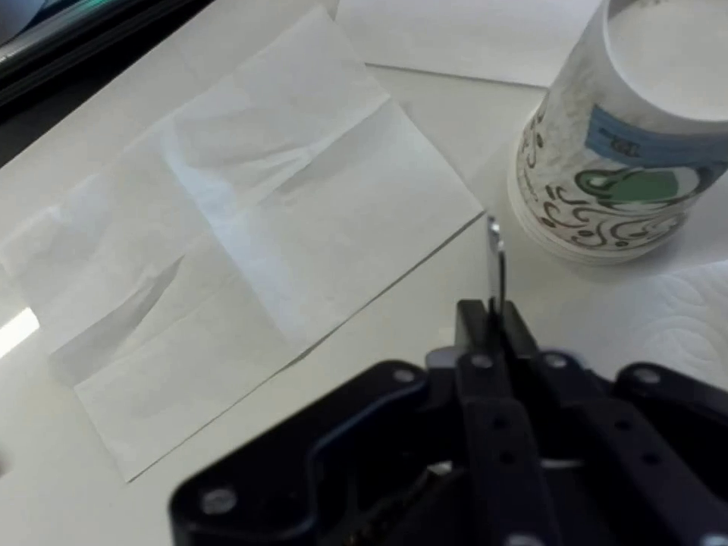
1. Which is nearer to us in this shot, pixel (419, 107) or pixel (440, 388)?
pixel (440, 388)
